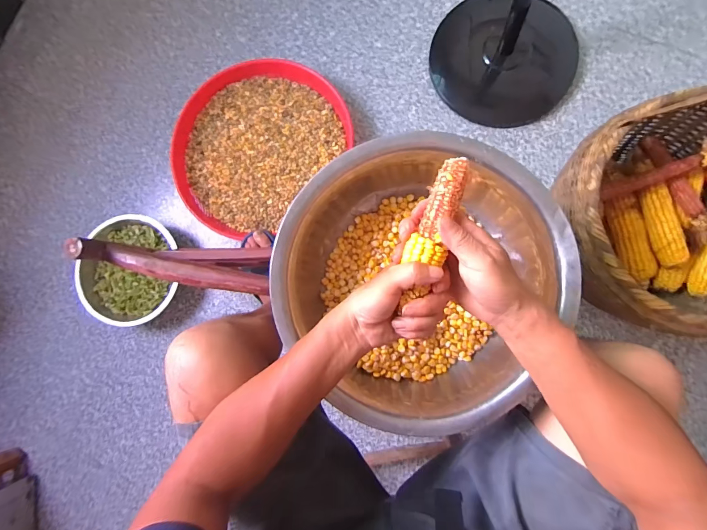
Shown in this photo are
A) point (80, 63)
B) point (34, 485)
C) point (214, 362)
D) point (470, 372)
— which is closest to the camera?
point (214, 362)

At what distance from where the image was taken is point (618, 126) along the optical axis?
1.854 ft

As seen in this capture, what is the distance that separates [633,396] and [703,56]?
1008mm

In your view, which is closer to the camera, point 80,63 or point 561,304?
point 561,304

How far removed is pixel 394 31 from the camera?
36.92 inches

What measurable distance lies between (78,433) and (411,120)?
46.29 inches

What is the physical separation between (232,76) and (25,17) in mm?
731

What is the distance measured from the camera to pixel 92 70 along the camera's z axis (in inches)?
40.00

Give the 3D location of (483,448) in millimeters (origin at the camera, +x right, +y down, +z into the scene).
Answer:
(186, 262, 496)

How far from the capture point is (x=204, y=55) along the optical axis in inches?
38.52

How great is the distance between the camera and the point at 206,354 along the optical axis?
15.12 inches

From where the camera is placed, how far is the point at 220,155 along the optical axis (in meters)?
0.942

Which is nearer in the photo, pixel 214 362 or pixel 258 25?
pixel 214 362

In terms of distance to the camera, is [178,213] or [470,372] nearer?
[470,372]

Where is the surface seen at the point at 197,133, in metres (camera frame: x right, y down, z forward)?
(-0.421, -0.356, 0.941)

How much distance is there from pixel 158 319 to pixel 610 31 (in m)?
1.357

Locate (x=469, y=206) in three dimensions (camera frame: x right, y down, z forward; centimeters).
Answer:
(16.4, -8.2, 49.2)

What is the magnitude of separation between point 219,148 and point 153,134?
22.4cm

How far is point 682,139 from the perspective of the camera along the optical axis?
27.19 inches

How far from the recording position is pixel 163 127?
99.8 centimetres

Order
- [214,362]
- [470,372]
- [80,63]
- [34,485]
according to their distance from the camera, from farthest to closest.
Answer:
[80,63]
[34,485]
[470,372]
[214,362]

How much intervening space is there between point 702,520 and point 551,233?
274 mm

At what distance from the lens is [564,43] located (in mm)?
917
